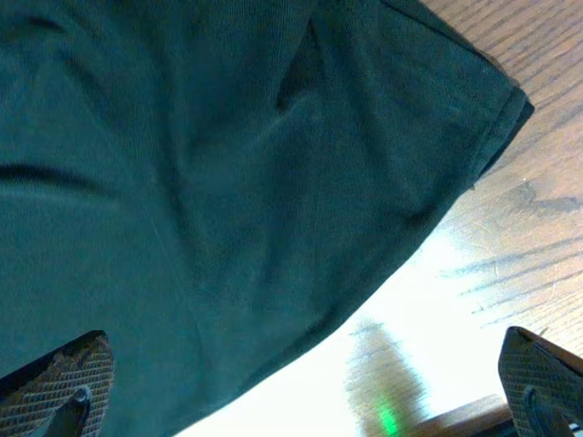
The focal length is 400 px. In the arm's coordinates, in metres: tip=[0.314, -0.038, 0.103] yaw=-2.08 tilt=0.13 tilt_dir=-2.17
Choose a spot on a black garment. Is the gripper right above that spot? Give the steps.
Black garment: at (199, 159)
Where the gripper would land: (274, 189)
Offset right in the picture ≈ -0.035 m
Offset up in the picture ≈ 0.017 m
Picture right, in the arm's axes = (cos(yaw), sin(yaw)) = (cos(-2.08), sin(-2.08)) = (-0.487, -0.873)
Picture up, in the arm's axes = (-sin(yaw), cos(yaw)) = (0.873, -0.487)
Move = offset right * picture right + offset up * picture up = -0.035 * (-0.487, -0.873) + 0.017 * (0.873, -0.487) = (0.032, 0.022) m
New position = tip + move = (0.314, -0.038) + (0.032, 0.022) = (0.346, -0.016) m
Length of the move = sqrt(0.032^2 + 0.022^2) = 0.039 m
Lined up (within 0.02 m)? 0.039 >= 0.02, so no
